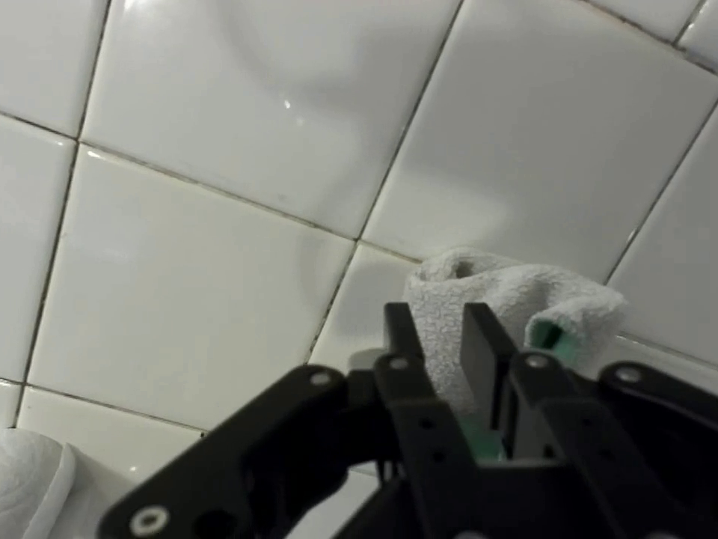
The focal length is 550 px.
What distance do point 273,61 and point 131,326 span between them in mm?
122

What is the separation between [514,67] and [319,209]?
9.0 centimetres

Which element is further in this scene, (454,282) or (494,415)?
(454,282)

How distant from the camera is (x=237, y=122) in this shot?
0.662ft

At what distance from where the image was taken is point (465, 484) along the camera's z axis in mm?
81

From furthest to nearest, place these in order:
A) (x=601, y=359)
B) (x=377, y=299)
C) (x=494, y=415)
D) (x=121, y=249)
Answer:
(x=601, y=359), (x=377, y=299), (x=121, y=249), (x=494, y=415)

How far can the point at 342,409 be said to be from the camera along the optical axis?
118 millimetres

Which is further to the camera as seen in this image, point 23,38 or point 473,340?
point 23,38

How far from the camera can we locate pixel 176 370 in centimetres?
23.8

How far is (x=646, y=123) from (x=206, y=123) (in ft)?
0.557

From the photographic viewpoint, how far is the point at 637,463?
0.089 metres

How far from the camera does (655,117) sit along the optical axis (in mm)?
219

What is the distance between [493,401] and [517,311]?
7.0cm

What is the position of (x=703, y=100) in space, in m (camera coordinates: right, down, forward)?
(0.134, -0.066, 0.218)

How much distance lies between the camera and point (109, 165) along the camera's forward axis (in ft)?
0.664

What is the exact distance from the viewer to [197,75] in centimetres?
19.5

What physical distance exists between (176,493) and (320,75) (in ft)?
0.510

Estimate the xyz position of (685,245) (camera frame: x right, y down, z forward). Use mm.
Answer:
(141, -10, 242)

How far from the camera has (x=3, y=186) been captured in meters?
0.201

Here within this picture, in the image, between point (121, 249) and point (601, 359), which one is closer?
point (121, 249)

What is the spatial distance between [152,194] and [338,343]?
99 millimetres

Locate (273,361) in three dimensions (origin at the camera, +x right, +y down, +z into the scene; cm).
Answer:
(-3.8, 4.1, 24.1)

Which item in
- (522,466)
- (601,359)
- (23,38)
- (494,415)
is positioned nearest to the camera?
(522,466)
